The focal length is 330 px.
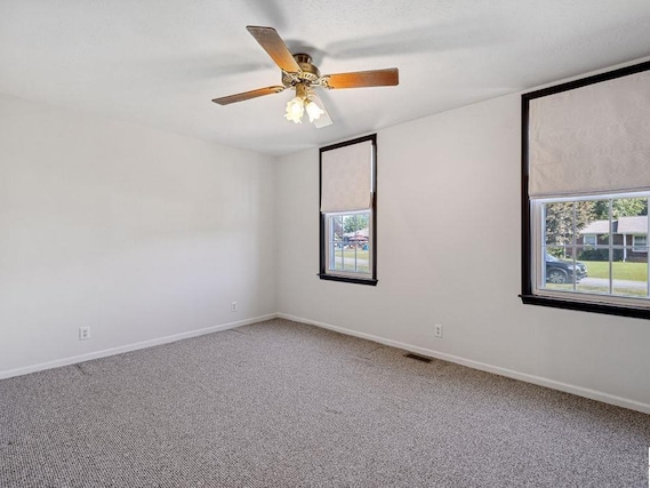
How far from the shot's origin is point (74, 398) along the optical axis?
2559 millimetres

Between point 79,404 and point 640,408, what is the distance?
3.98 metres

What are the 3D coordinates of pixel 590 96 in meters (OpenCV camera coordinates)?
(1.98, -1.10, 2.41)

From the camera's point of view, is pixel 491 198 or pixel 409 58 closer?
pixel 409 58

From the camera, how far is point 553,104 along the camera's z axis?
258 cm

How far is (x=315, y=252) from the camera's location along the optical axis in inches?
179

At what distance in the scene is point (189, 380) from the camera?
2.88 metres

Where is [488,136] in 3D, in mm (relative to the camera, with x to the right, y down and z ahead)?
(1469, -963, 2935)

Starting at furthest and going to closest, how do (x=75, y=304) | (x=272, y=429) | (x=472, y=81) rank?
(x=75, y=304), (x=472, y=81), (x=272, y=429)

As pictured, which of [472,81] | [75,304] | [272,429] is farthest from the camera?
[75,304]

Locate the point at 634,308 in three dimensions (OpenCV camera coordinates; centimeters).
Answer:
(217, 45, 225)

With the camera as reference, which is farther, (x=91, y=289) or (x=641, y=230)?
(x=91, y=289)

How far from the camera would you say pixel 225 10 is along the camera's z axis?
1.83m

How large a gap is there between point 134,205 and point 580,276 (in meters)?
4.29

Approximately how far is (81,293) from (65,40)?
226 cm

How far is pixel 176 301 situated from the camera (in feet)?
13.1

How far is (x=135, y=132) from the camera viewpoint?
3653mm

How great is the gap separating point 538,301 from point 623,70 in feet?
5.82

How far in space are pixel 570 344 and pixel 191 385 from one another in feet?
9.99

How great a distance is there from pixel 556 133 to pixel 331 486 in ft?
9.46

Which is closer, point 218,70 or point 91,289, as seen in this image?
point 218,70

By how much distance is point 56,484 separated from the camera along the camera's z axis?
5.51 feet

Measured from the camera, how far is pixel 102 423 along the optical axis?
2.22 metres
